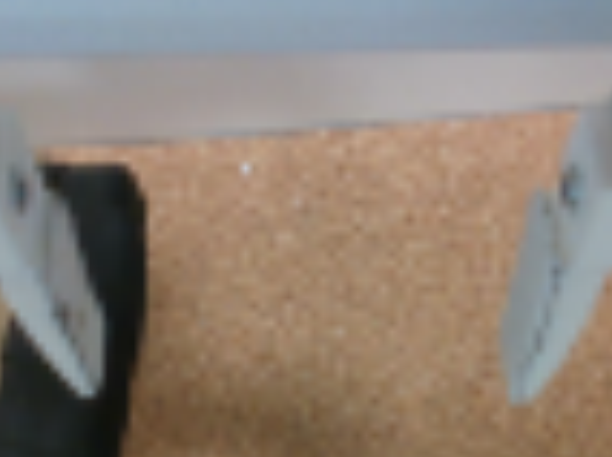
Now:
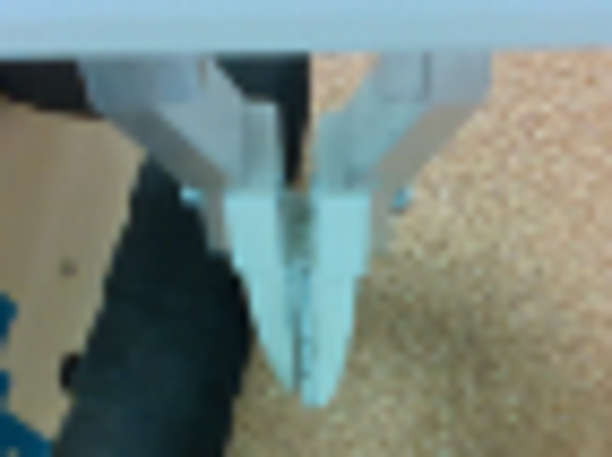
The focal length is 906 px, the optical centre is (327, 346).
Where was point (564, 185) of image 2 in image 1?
[366, 295]
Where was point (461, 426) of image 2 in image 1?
out of view
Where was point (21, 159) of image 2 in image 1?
out of view
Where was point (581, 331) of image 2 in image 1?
[393, 421]
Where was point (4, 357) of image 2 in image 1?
out of view
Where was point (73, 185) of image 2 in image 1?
out of view
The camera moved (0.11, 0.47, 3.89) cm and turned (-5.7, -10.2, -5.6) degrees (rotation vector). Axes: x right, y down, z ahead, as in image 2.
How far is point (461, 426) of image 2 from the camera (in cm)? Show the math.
Same point in image 1: out of view, so can't triangulate
Depth ≈ 30.6 cm
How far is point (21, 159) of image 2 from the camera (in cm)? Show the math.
Same point in image 1: out of view, so can't triangulate
Depth ≈ 22.7 cm
